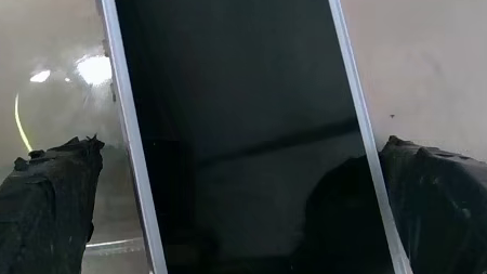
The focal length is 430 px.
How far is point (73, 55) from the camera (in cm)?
10.7
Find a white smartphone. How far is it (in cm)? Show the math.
Position in the image: (249, 14)
Opposite edges: (134, 177), (370, 127)
Span in the image = √((370 - 134)² + (177 - 127)²) = 241 px
Real span ≈ 5.6 cm
Distance = focal length · real span / span in the image = 430 · 5.6 / 241 = 10.0 cm
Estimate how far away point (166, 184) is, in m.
0.090
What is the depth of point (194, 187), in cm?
9.1
